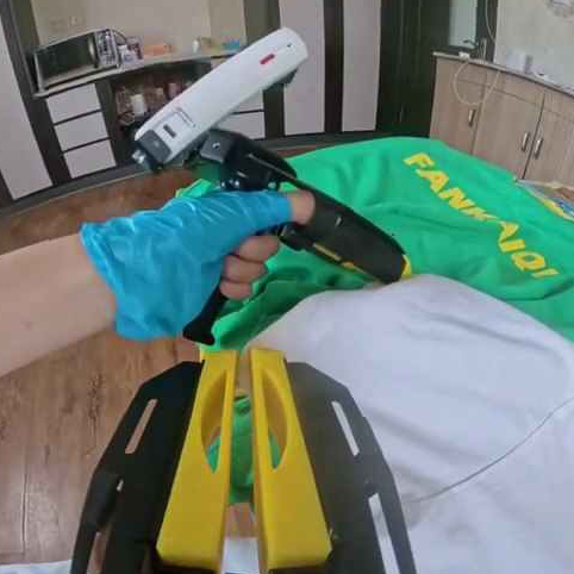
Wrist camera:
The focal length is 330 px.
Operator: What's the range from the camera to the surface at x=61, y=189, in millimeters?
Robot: In camera coordinates, the surface at x=61, y=189 has a depth of 3135mm.
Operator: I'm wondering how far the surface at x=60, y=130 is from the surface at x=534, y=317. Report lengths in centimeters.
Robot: Measured in 3D, the distance from the surface at x=534, y=317 to the surface at x=60, y=130 is 393.0cm.
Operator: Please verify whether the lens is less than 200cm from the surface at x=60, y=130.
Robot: No
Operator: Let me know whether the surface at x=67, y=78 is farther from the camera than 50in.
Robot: Yes
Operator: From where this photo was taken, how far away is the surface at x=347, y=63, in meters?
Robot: The range from the camera to the surface at x=347, y=63 is 3.409m.
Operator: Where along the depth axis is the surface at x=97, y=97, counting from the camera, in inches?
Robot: The distance between the lens and the surface at x=97, y=97 is 109.4in.
